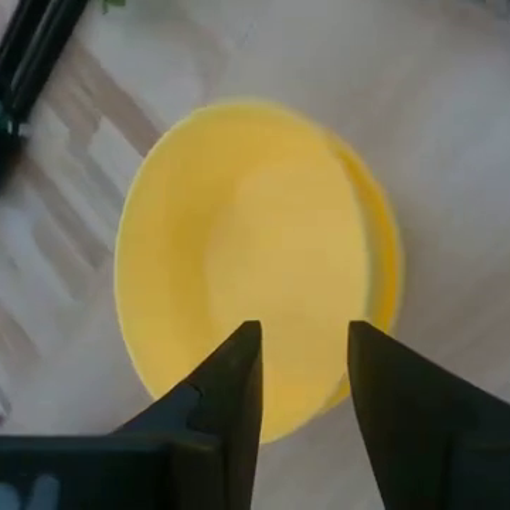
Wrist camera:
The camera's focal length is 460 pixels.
Prompt: In which direction and by how much should the end effector translate sideways to align with the yellow bowl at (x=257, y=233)?
Response: left by 0.5 inches

Prompt: Along the approach axis only, how far from the fingertips to the yellow bowl?
Response: 4.1 inches

